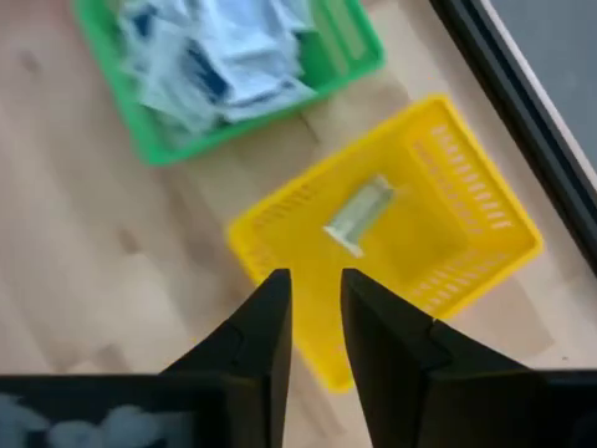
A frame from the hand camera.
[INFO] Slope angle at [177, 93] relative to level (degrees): 29
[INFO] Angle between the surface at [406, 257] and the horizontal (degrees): 1
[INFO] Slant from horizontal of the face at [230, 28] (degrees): 9
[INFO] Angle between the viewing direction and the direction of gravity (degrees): 7
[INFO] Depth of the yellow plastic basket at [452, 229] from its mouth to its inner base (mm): 56
